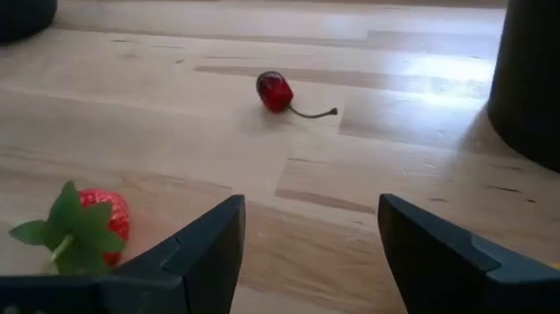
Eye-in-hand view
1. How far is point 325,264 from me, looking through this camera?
About 13.3 cm
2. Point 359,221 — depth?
About 14.4 cm
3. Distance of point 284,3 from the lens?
About 29.3 cm
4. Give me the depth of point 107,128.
About 20.5 cm
